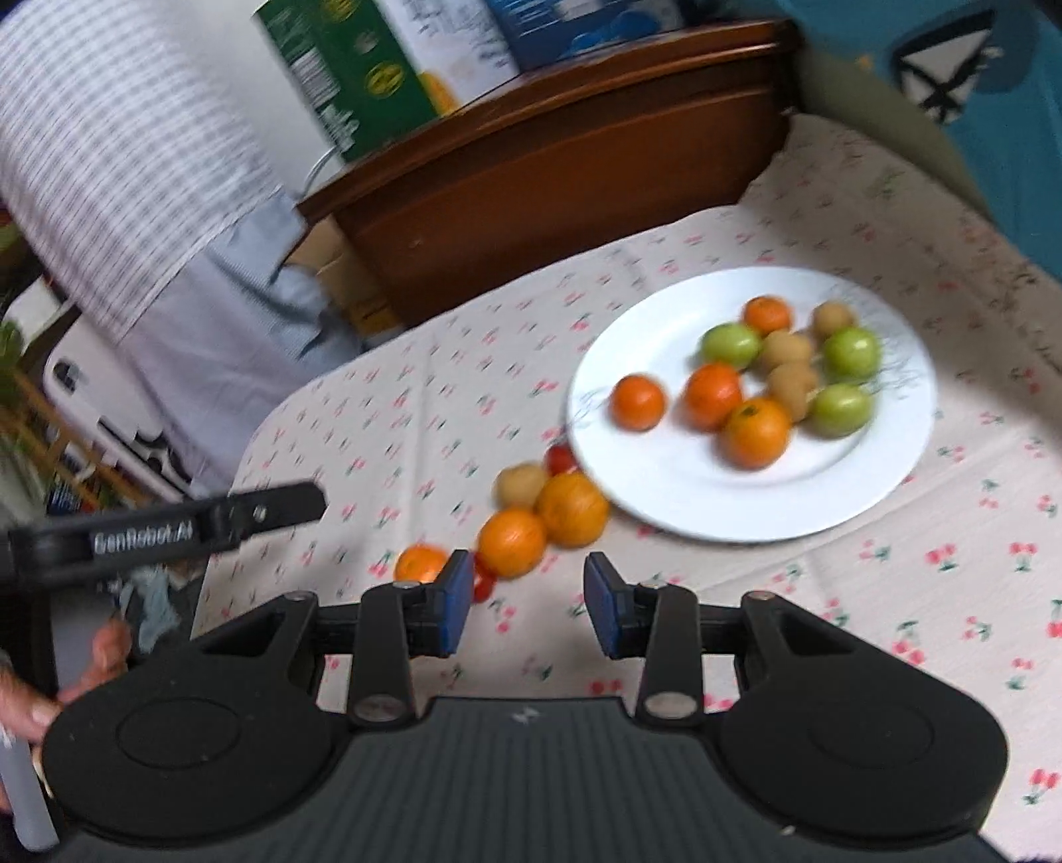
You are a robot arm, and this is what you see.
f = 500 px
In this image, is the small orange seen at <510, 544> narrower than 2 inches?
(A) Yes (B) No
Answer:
(A) Yes
